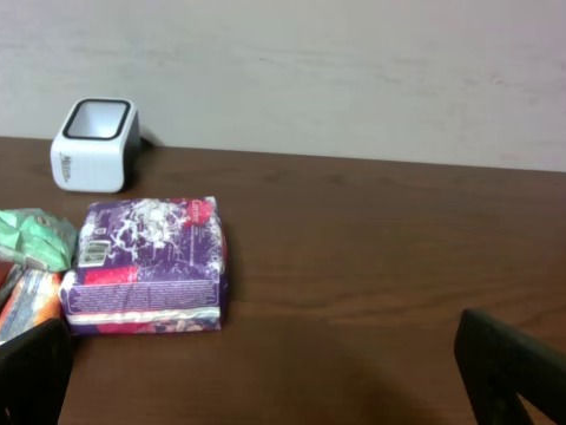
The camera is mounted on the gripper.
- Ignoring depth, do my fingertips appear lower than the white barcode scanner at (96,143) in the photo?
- Yes.
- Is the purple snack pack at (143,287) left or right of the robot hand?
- Left.
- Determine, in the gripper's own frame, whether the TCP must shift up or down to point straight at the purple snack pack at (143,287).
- Down.
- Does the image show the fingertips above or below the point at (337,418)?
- Above.
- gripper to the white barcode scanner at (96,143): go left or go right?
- Left.
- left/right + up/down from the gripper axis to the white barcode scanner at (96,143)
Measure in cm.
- 19.3 cm left and 4.4 cm down.
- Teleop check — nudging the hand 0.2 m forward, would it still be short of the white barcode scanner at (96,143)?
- Yes.
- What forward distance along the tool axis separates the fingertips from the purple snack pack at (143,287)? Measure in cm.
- Approx. 15.1 cm.
